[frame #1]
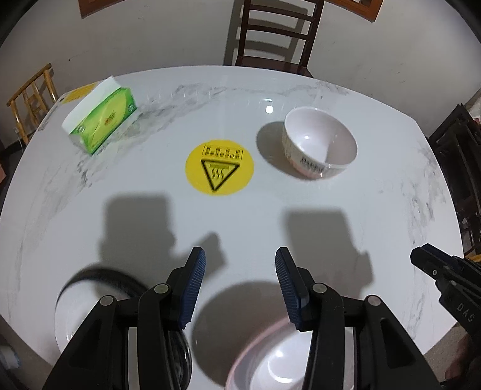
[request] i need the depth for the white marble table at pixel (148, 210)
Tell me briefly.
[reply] 23.5 cm or so.
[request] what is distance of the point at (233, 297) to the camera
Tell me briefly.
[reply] 19.7 cm from the camera.
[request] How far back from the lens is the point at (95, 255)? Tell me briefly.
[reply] Roughly 19.8 cm.
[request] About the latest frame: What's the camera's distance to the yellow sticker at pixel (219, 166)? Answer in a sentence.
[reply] I'd say 27.3 cm.
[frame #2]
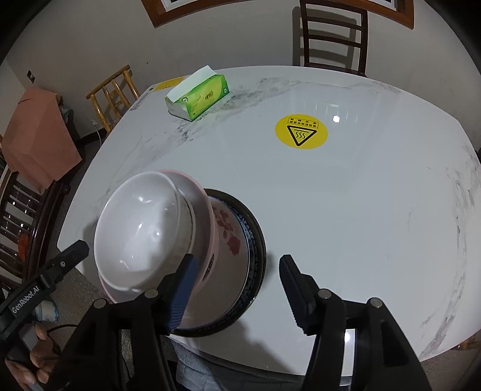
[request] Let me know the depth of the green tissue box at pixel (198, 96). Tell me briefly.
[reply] Around 35.0 cm.
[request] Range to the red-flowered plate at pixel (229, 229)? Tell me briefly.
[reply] Roughly 22.6 cm.
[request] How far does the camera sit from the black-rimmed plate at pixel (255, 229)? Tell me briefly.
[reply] Roughly 21.7 cm from the viewpoint.
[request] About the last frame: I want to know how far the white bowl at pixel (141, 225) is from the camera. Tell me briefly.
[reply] Depth: 19.5 cm.
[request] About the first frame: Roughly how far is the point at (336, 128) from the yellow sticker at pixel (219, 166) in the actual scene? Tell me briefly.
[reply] About 19.5 cm, straight-line.
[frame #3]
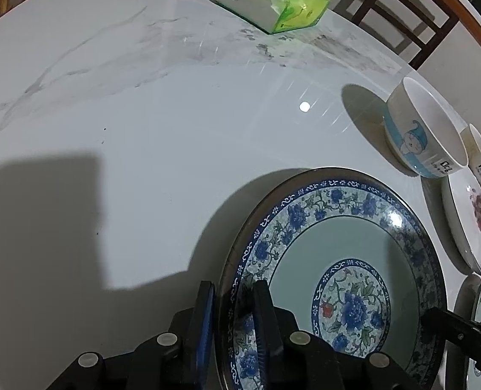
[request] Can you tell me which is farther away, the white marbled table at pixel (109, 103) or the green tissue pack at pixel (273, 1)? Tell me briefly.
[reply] Farther: the green tissue pack
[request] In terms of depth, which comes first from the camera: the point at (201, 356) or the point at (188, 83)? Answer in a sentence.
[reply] The closer one is the point at (201, 356).
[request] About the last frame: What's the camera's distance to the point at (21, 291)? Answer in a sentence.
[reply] It's roughly 9.5 cm from the lens.
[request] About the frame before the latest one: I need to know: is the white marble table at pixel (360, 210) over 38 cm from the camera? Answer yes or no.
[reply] No.
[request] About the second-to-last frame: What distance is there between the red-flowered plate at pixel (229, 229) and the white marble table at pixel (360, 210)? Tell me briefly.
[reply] approx 18.8 cm
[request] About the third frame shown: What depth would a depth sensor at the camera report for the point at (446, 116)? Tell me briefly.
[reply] About 23.8 cm.
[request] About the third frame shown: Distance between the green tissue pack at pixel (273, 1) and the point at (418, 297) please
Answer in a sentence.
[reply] I'd say 33.2 cm.
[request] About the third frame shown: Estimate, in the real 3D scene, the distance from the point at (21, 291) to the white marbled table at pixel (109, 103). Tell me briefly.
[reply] Just about 13.5 cm.
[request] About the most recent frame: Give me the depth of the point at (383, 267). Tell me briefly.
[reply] Somewhere near 16.8 cm.
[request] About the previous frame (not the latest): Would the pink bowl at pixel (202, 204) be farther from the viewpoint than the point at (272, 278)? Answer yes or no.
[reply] No.
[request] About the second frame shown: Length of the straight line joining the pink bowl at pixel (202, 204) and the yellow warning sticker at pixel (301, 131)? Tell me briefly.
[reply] Looks like 24.7 cm.
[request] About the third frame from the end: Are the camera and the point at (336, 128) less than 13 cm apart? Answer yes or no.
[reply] No.
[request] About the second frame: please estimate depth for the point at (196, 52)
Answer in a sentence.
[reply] I'd estimate 82.2 cm.
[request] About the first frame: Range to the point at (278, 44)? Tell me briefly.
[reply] Looks like 77.6 cm.
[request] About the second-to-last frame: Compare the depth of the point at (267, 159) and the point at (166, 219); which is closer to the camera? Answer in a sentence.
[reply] It looks like the point at (166, 219) is nearer.
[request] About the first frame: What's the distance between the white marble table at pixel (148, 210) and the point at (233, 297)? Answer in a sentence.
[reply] I'd say 15.6 cm.
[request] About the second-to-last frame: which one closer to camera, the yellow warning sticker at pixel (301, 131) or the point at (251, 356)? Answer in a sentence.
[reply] The point at (251, 356) is nearer.
